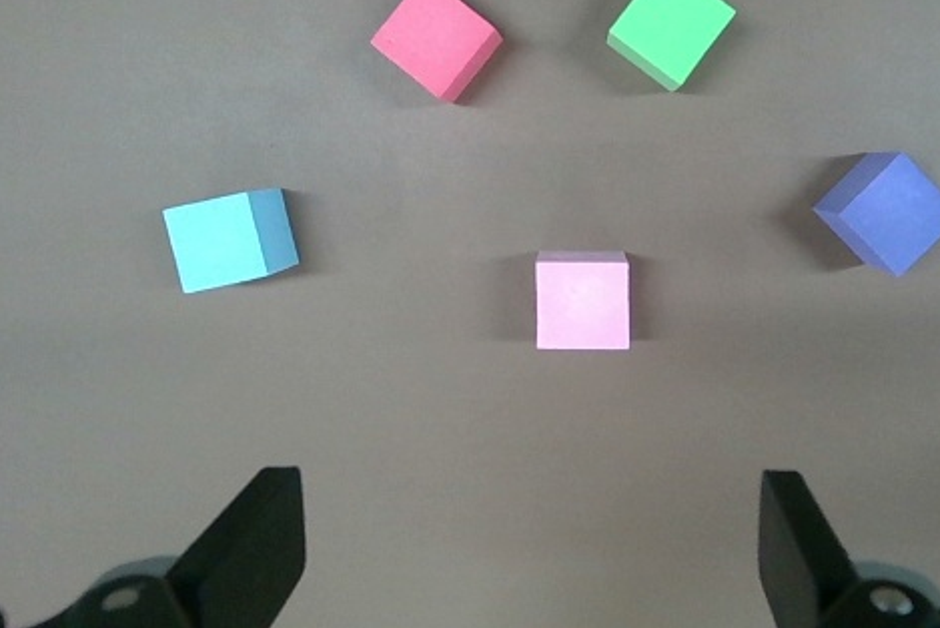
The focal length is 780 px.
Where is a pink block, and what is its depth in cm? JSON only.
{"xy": [433, 37], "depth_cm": 51.0}
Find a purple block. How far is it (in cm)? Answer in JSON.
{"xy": [886, 207], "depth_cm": 51.9}
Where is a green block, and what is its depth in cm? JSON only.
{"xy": [674, 21], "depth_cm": 50.6}
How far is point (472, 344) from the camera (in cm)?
58.9
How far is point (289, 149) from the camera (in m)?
0.575
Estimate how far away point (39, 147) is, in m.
0.575
